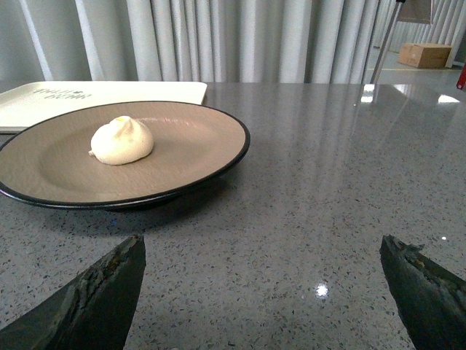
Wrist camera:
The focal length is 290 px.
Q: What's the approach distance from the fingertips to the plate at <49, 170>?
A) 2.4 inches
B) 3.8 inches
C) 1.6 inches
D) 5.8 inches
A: D)
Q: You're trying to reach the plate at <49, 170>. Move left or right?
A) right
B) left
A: B)
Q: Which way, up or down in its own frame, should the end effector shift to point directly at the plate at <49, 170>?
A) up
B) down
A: B)
